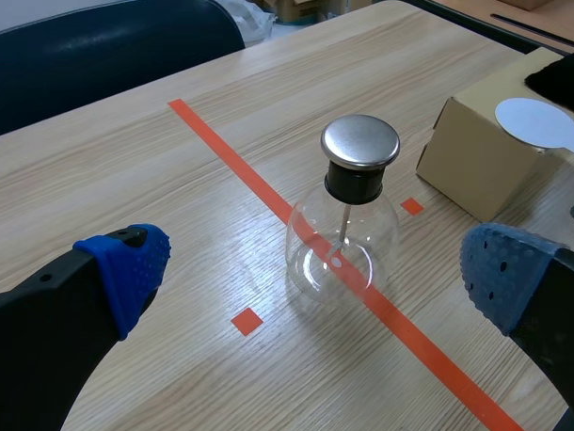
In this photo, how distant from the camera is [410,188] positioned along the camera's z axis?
0.42m

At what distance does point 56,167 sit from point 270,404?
358 mm

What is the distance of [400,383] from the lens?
28.7 centimetres

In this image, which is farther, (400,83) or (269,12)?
(269,12)

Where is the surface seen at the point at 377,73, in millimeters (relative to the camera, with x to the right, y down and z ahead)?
(139, -218, 571)

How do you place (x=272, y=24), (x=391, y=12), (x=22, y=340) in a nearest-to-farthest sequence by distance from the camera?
1. (x=22, y=340)
2. (x=391, y=12)
3. (x=272, y=24)

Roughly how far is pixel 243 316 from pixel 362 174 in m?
0.17

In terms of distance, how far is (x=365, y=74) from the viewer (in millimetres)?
568

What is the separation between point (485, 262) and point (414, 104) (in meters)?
0.48

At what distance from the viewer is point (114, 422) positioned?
264 millimetres

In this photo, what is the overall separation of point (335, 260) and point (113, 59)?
0.45 metres

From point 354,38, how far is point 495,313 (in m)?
0.64

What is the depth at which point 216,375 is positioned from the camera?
0.941 feet

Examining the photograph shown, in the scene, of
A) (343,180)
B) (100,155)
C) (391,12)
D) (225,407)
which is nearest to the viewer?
(343,180)

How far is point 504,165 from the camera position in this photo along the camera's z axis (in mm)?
340

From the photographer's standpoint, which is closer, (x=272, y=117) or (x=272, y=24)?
(x=272, y=117)

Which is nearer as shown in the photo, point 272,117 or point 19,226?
point 19,226

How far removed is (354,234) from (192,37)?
0.46 meters

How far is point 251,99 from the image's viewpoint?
520 millimetres

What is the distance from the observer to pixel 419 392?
28.3 cm

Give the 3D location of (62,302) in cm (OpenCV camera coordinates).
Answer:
(-4.4, 1.7, 7.1)

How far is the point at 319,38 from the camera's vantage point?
63.6 cm

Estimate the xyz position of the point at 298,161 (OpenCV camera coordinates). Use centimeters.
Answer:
(1.4, -6.4, 44.3)
